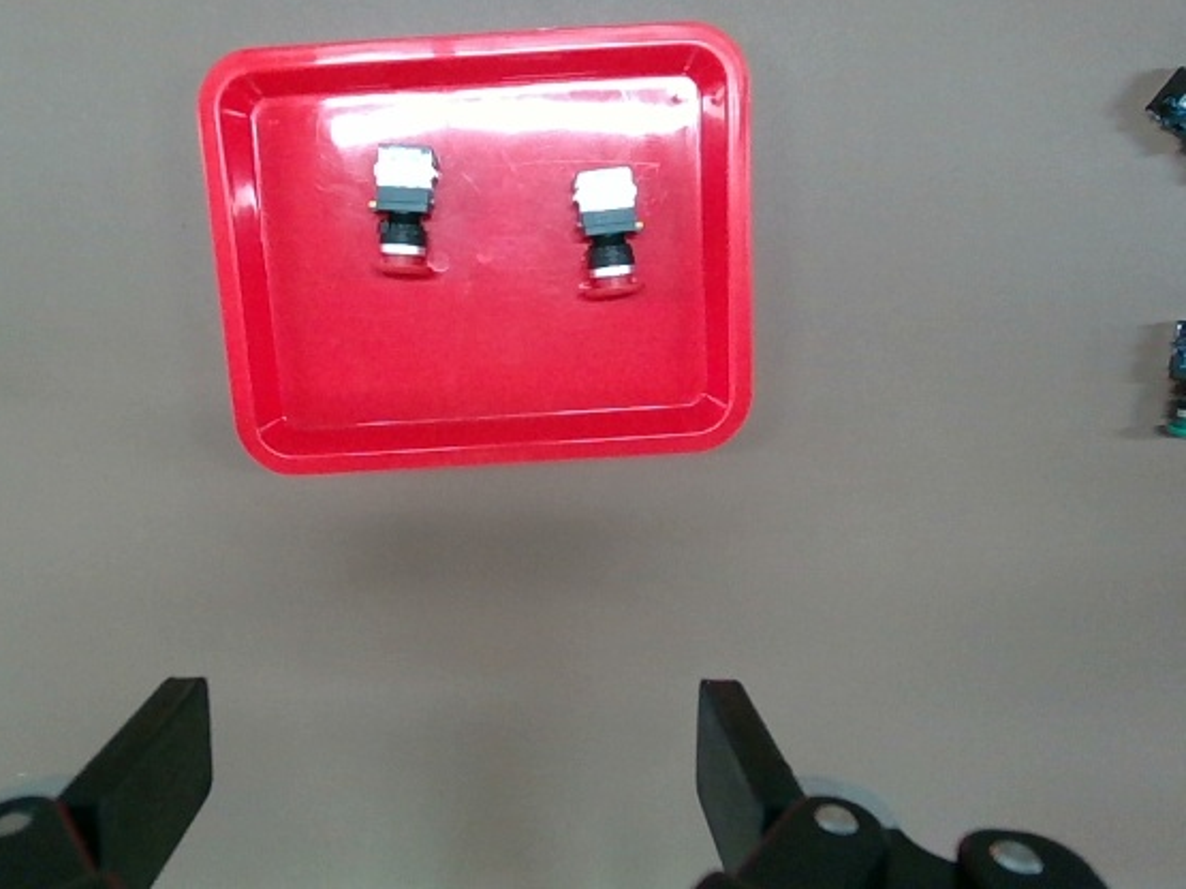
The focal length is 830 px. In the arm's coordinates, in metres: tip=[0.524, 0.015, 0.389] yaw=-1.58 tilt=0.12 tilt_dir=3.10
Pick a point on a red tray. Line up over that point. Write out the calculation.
Red tray: pixel (471, 364)
Going straight down, the gripper lands at: (495, 355)
Gap right in the image ≈ -0.016 m
Gap up in the image ≈ -0.005 m
Image right, in the arm's axes = (cos(yaw), sin(yaw)) = (cos(-1.58), sin(-1.58)) = (-0.009, -1.000)
Image up, in the arm's axes = (-sin(yaw), cos(yaw)) = (1.000, -0.009)
Move = gap right × image right + gap up × image up = -0.016 × (-0.009, -1.000) + (-0.005) × (1.000, -0.009) = (-0.005, 0.016) m
Goal = tip + move = (0.524, 0.015) + (-0.005, 0.016) = (0.519, 0.031) m
Distance to move = √((-0.005)² + 0.016²) = 0.017 m
Lined up before moving (within 0.02 m)? 0.017 < 0.02, so yes
